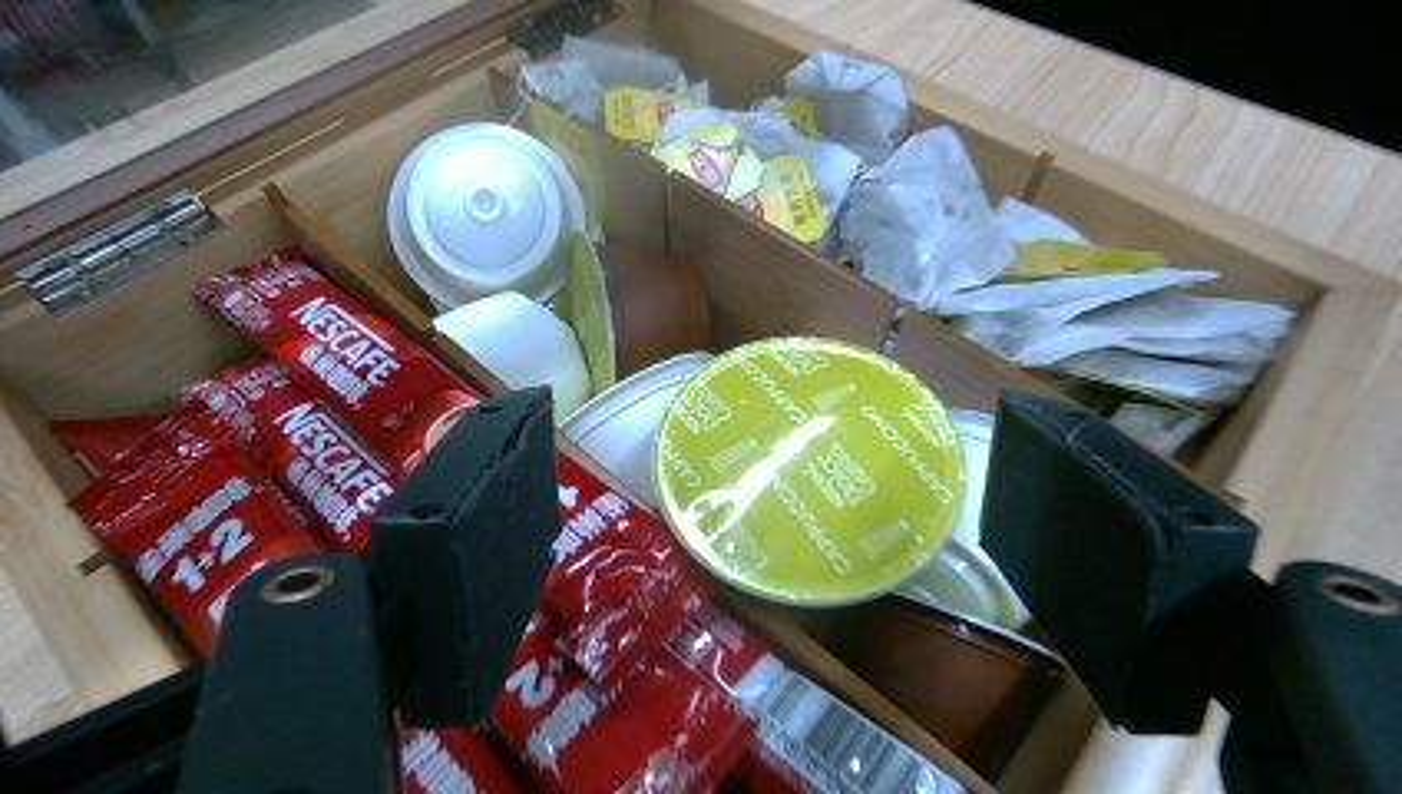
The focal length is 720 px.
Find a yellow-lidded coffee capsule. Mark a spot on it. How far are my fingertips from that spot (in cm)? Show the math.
Where the fingertips would meet: pixel (762, 445), depth ~ 11.4 cm
Yellow-lidded coffee capsule: pixel (801, 464), depth ~ 12.0 cm
Ahead = object depth - fingertip depth = 12.0 - 11.4 = 0.6 cm
Right of the fingertips ~ 0.7 cm
Down from the fingertips ~ 0.4 cm
Total distance = sqrt(ahead**2 + right**2 + down**2) = sqrt(0.6**2 + 0.7**2 + 0.4**2) = 1.0 cm
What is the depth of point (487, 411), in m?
0.09
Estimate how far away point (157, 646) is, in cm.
11.2
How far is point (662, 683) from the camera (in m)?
0.11
